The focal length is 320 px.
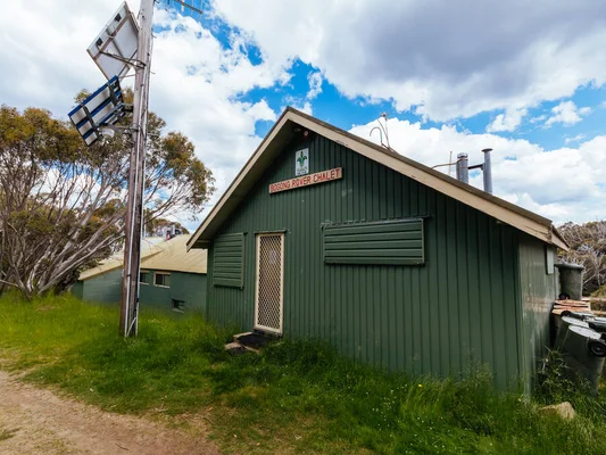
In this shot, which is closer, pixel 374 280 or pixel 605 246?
pixel 374 280

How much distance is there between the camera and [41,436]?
145 inches

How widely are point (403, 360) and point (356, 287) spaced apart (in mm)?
1362

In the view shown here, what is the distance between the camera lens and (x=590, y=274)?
18.5 meters

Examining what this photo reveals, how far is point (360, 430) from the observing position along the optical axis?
3503 millimetres

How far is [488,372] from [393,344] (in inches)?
53.0

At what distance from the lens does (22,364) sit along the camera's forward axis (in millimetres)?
5969

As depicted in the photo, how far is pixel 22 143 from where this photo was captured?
1176cm

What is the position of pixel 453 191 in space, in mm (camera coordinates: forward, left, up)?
(4099, -1950, 463)

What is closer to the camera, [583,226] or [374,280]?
[374,280]

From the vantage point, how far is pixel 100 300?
18086 millimetres

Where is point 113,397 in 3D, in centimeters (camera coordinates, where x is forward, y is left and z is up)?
(461, 268, -241)

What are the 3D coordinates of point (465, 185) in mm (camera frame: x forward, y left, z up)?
(3943, -2033, 517)

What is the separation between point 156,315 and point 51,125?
25.6 ft

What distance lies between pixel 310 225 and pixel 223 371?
3.05 meters

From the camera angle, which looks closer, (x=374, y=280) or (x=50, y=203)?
(x=374, y=280)

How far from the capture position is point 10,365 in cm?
597

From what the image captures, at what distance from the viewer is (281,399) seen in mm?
4345

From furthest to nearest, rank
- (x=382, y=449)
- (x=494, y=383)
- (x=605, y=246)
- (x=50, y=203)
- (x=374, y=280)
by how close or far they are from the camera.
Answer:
(x=605, y=246), (x=50, y=203), (x=374, y=280), (x=494, y=383), (x=382, y=449)

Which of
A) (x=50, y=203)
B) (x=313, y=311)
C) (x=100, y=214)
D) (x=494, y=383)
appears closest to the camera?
(x=494, y=383)

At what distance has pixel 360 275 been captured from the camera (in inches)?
218

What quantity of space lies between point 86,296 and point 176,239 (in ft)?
18.4

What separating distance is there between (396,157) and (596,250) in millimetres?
23392
